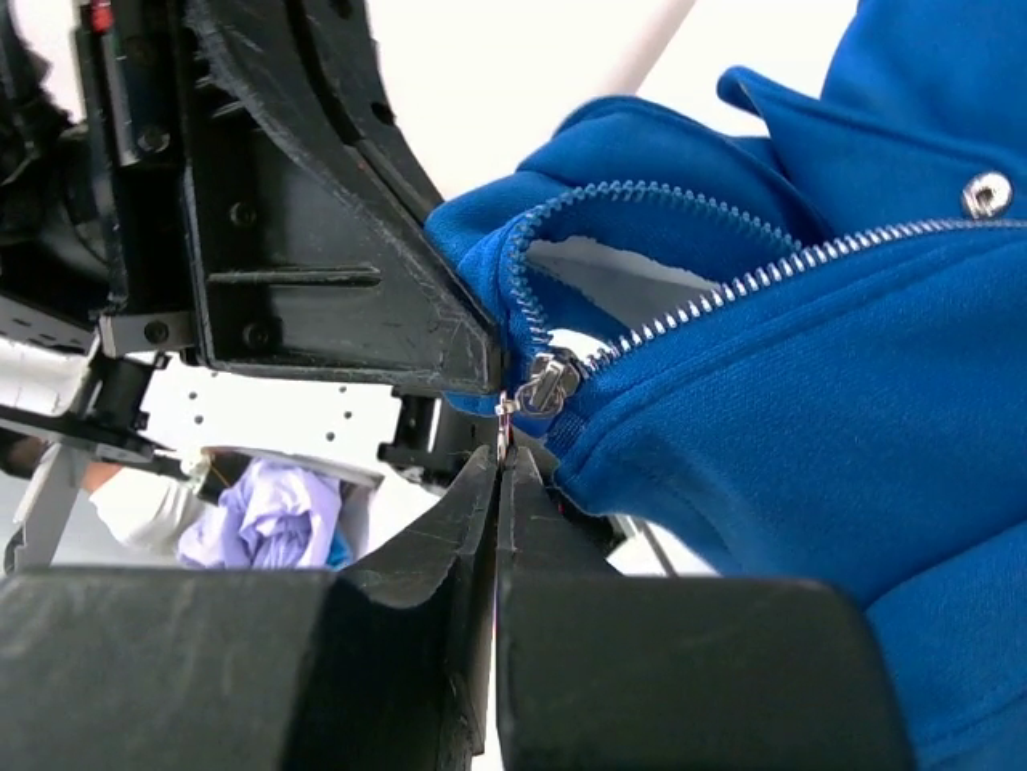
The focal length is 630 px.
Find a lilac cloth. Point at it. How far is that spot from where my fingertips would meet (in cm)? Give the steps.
Where the fingertips would meet: at (488, 464), depth: about 14.9 cm
Lilac cloth: at (273, 521), depth: about 70.5 cm
Ahead = object depth - fingertip depth = 70.5 - 14.9 = 55.6 cm
Right of the fingertips: about -26.0 cm
Down from the fingertips: about 13.4 cm
Total distance = sqrt(ahead^2 + right^2 + down^2) = sqrt(55.6^2 + (-26.0)^2 + 13.4^2) = 62.8 cm
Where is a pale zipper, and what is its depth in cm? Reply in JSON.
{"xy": [557, 373], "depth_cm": 11.7}
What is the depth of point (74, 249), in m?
0.217
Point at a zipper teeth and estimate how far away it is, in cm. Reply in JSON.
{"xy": [854, 248], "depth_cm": 11.0}
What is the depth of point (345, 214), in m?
0.141
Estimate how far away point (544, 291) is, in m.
0.137
